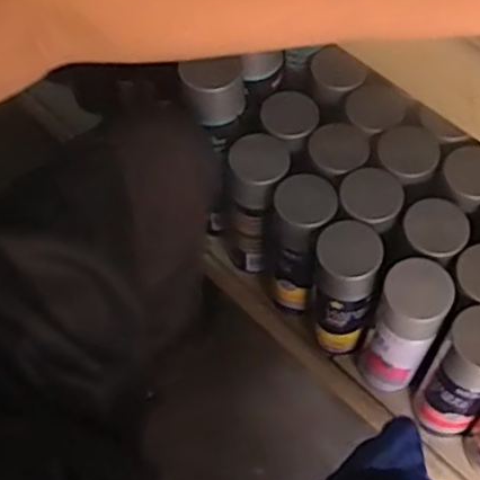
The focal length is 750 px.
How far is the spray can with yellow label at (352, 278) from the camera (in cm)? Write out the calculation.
Opposite edges: (352, 220), (342, 354)
Physical span ≈ 13.8 cm
Span in the image = √((352 - 342)² + (354 - 220)²) = 134 px
Distance from the camera = focal length × physical span / span in the image = 750 × 13.8 / 134 = 77.2 cm
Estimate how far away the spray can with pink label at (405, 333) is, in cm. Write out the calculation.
Opposite edges: (429, 259), (384, 391)
Physical span ≈ 13.9 cm
Span in the image = √((429 - 384)² + (391 - 259)²) = 139 px
Distance from the camera = focal length × physical span / span in the image = 750 × 13.9 / 139 = 75.0 cm
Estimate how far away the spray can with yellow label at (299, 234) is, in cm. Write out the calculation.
Opposite edges: (318, 176), (276, 302)
Physical span ≈ 14.3 cm
Span in the image = √((318 - 276)² + (302 - 176)²) = 133 px
Distance from the camera = focal length × physical span / span in the image = 750 × 14.3 / 133 = 80.6 cm
